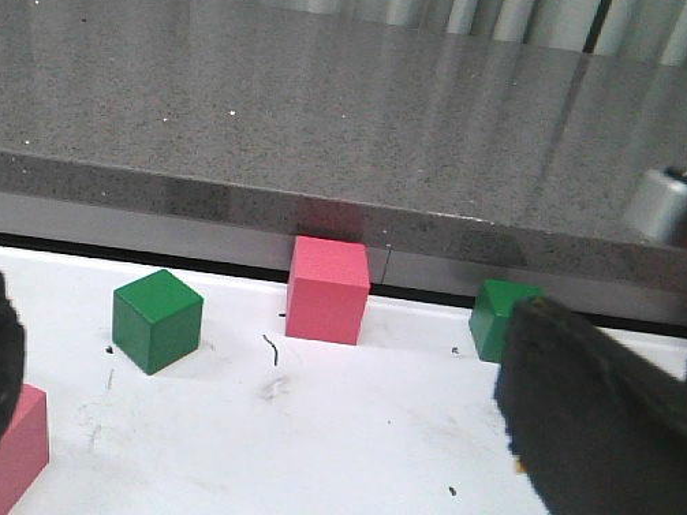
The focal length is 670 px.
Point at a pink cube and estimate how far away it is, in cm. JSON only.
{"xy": [328, 283], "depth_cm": 51.7}
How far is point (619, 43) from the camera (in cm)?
113.9
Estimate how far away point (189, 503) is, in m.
0.40
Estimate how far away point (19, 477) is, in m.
0.39
